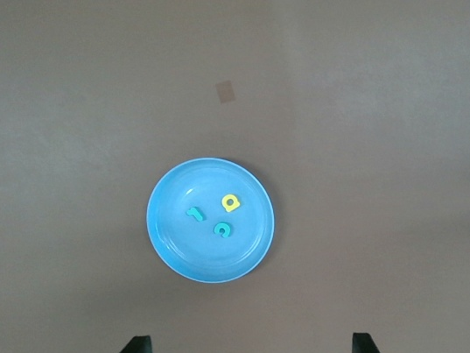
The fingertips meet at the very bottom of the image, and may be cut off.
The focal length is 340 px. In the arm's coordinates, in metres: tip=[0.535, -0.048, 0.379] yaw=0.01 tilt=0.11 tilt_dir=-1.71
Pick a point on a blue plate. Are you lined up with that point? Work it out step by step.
Blue plate: pixel (212, 240)
Where the gripper would land: (272, 208)
Gap right in the picture ≈ -0.099 m
Gap up in the picture ≈ -0.053 m
Picture right, in the arm's axes = (cos(yaw), sin(yaw)) = (cos(0.01), sin(0.01)) = (1.000, 0.010)
Picture up, in the arm's axes = (-sin(yaw), cos(yaw)) = (-0.010, 1.000)
Move = gap right × picture right + gap up × picture up = -0.099 × (1.000, 0.010) + (-0.053) × (-0.010, 1.000) = (-0.098, -0.054) m
Goal = tip + move = (0.535, -0.048) + (-0.098, -0.054) = (0.437, -0.102) m
Distance to move = √((-0.098)² + (-0.054)²) = 0.112 m
Lined up (within 0.02 m)? 0.112 ≥ 0.02, so no
